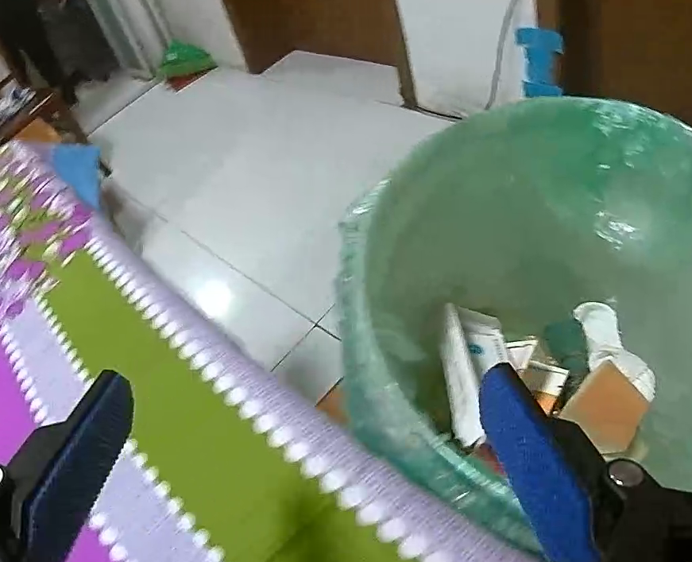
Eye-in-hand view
Measured from the camera, the point at column 260, row 331 is one thousand one hundred sixty-three millimetres away.
In this photo, of the point at column 51, row 505 and the point at column 139, row 210, the more distant one is the point at column 139, row 210.
The segment joining the point at column 165, row 113 and the point at column 226, row 379 has a length of two thousand one hundred forty-seven millimetres.
As the crow flies, the point at column 644, row 380 to the point at column 260, row 331 is nine hundred seventy-two millimetres.
The point at column 644, row 380 has a depth from the camera of two hundred eighty-three millimetres.
The depth of the point at column 165, row 113 is two thousand twenty-eight millimetres.
